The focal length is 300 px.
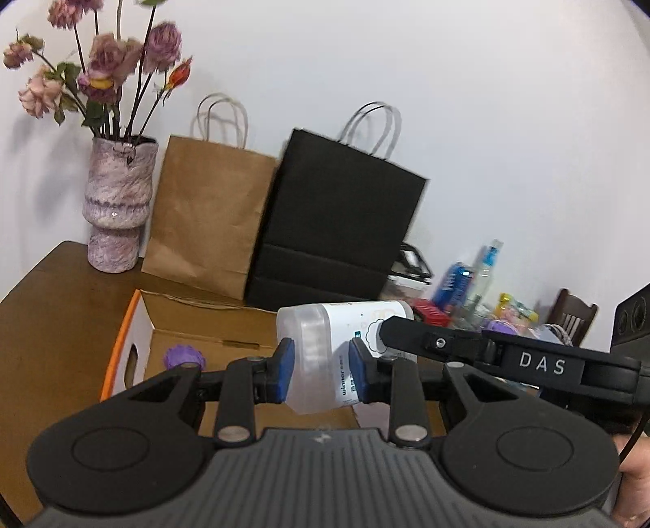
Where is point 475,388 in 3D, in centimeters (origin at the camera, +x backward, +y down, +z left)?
(-8.2, 3.7, -4.8)

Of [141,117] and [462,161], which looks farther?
[462,161]

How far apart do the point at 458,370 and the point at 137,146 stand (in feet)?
1.662

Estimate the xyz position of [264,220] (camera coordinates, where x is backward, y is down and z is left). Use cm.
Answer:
(-52.4, -8.9, 10.5)

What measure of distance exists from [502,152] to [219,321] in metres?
0.756

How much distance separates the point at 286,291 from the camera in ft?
1.820

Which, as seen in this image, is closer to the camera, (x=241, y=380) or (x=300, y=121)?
(x=241, y=380)

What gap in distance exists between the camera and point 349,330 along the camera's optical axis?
0.511ft

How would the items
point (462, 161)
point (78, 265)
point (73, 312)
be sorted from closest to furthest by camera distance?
point (73, 312) < point (78, 265) < point (462, 161)

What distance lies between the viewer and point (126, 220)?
1.402ft

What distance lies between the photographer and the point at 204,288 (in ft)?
1.753

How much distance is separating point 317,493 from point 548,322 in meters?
1.168

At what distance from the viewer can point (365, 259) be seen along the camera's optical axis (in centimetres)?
56.2

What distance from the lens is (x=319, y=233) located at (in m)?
0.523

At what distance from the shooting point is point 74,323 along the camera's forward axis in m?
0.325

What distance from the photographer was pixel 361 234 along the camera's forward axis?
539 millimetres

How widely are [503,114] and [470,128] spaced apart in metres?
0.126

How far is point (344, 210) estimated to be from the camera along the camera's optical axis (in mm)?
515

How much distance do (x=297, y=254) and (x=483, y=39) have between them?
2.254 ft

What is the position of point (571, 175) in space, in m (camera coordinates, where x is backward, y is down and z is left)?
(-0.728, -0.320, -0.836)

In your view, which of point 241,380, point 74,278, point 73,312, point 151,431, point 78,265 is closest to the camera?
point 151,431

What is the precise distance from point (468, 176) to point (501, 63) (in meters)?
0.330

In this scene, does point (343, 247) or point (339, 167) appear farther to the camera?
point (343, 247)
